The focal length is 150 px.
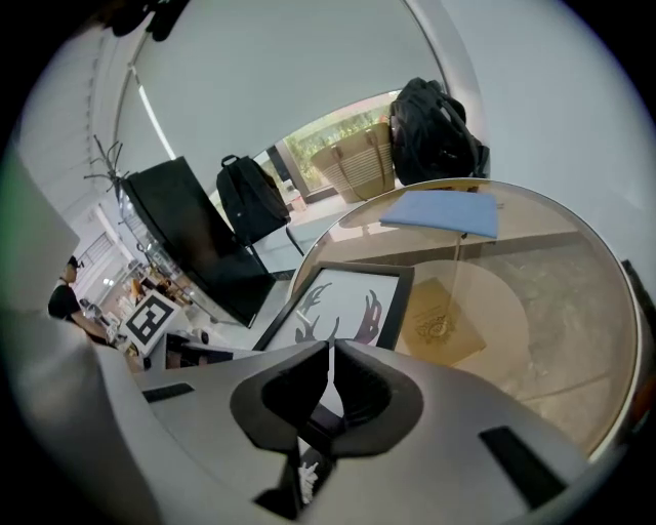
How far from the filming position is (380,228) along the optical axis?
31.3cm

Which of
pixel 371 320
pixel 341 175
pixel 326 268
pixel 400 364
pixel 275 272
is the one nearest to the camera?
pixel 400 364

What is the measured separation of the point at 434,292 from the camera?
0.372 m

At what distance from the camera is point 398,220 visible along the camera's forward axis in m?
0.285

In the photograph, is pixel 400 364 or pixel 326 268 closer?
pixel 400 364

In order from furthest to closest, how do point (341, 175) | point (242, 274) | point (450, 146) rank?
point (242, 274), point (341, 175), point (450, 146)

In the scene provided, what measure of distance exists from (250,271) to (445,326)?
1.117m

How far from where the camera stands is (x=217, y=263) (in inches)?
31.99

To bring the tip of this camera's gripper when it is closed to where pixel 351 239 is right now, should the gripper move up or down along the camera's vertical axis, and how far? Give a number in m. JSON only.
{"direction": "up", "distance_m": 0.102}

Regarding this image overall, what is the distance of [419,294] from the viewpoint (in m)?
0.386

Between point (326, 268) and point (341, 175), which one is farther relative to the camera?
point (341, 175)

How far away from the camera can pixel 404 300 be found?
0.153 m

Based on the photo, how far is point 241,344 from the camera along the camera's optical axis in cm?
86.3

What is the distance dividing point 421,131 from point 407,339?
55.1 cm

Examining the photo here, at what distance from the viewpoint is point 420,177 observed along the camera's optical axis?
18.06 inches

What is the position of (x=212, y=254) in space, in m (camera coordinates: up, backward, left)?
(0.046, -0.789, 0.692)

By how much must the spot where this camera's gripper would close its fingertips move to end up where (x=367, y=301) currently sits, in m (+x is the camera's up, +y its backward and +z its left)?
(0.008, -0.066, -0.051)

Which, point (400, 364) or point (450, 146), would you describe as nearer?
point (400, 364)

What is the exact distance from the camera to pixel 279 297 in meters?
1.075

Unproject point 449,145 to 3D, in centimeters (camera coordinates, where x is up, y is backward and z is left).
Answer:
(34.8, -32.2, -35.5)

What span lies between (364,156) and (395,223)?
0.430 m

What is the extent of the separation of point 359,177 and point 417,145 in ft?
0.904

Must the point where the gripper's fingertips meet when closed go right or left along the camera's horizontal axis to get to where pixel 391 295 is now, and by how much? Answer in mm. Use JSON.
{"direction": "right", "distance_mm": 76}

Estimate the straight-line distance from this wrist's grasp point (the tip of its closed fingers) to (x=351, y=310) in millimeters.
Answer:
73

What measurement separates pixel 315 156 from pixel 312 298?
0.649 metres

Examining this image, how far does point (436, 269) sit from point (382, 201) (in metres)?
0.262

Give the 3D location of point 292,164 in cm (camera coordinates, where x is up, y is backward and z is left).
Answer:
(61.9, -86.9, 23.3)
